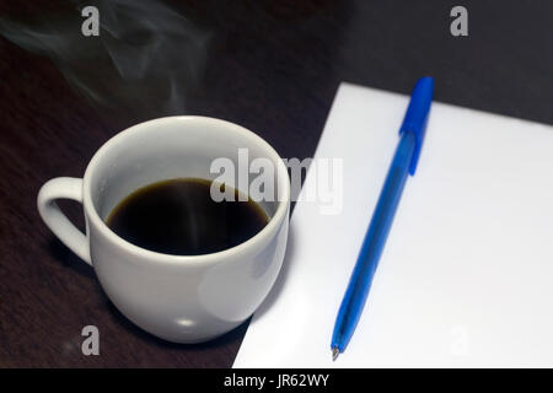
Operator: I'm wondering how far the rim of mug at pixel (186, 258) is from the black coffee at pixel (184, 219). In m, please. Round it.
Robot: 0.06 m.
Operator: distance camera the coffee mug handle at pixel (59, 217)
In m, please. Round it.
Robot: 0.46 m.
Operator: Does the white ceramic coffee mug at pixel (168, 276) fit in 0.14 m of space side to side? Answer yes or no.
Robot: Yes.
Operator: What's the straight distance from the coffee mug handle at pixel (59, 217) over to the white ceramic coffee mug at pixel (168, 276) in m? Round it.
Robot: 0.06 m.
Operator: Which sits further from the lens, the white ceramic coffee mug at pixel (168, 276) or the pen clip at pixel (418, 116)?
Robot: The pen clip.
